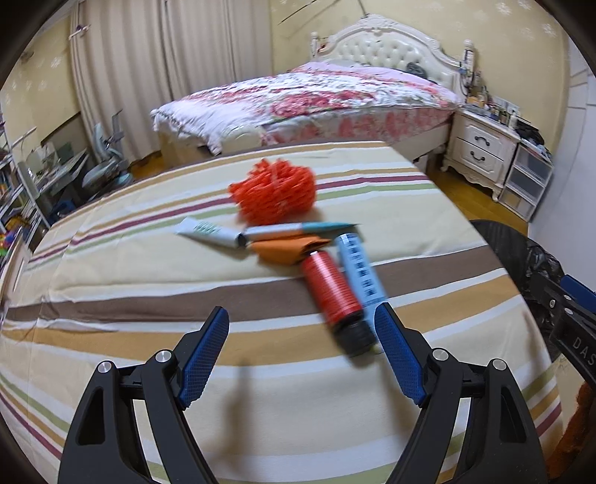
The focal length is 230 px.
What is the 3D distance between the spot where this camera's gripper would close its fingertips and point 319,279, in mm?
24

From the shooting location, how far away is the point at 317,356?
0.13 meters

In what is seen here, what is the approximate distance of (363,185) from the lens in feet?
0.80

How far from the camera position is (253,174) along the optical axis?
0.21m

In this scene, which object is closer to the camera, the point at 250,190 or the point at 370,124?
the point at 250,190

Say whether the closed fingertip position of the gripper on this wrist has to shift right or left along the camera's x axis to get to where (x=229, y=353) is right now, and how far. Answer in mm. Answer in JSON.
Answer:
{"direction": "left", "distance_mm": 45}

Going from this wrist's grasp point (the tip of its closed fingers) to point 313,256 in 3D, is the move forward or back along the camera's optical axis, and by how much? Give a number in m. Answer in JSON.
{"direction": "forward", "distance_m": 0.023}

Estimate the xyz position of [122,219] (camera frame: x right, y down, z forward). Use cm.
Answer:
(-25.1, -4.3, 24.7)

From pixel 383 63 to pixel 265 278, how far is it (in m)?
2.43

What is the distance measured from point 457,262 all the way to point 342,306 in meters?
0.12

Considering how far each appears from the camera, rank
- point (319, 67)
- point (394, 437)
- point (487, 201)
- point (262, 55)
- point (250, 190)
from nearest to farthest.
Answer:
point (394, 437) → point (250, 190) → point (487, 201) → point (319, 67) → point (262, 55)

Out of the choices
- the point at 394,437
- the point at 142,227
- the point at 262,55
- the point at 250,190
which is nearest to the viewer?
the point at 394,437

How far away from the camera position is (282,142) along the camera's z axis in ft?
1.79

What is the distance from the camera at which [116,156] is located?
142.3 cm

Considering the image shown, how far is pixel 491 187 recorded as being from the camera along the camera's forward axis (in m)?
1.23

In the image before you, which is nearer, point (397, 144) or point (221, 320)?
point (221, 320)

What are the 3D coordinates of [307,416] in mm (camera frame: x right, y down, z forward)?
(3, 91, 102)

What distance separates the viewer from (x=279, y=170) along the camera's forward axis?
7.39 inches

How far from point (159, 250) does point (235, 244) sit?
3.65 inches

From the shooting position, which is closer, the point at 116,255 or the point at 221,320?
the point at 221,320

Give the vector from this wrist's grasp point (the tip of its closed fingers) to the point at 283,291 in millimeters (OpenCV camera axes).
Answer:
(-12, -6, 29)

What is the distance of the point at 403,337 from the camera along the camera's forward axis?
0.271 feet

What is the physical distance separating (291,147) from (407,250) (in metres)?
0.25

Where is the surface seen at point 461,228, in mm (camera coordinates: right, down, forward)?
(162, -22, 189)

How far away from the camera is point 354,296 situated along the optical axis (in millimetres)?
136

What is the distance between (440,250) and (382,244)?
55 mm

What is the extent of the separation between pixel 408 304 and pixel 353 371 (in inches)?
2.38
